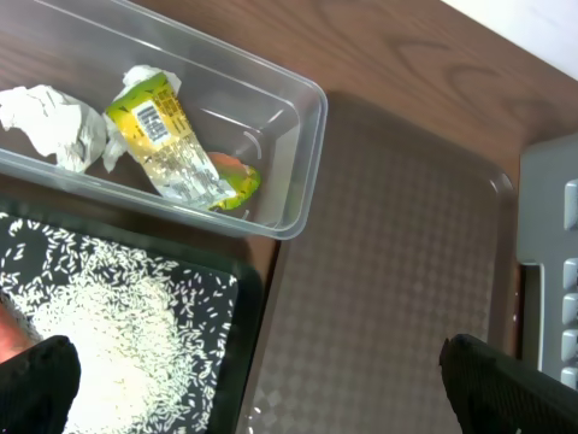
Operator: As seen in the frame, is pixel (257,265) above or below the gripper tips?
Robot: Above.
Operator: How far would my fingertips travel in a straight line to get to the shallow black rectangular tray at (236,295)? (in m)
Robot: 0.275 m.
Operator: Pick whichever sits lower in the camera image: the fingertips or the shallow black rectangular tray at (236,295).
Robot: The fingertips.
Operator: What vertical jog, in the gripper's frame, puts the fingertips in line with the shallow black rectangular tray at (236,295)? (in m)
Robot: Down 0.155 m.
